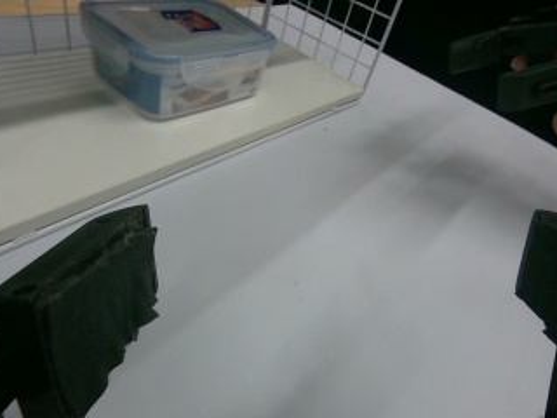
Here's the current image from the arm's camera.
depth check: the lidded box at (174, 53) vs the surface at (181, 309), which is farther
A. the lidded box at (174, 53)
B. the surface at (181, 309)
A
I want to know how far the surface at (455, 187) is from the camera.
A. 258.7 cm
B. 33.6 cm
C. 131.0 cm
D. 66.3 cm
B
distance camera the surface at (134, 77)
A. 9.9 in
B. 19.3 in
A
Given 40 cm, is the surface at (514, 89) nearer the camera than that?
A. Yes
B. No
A
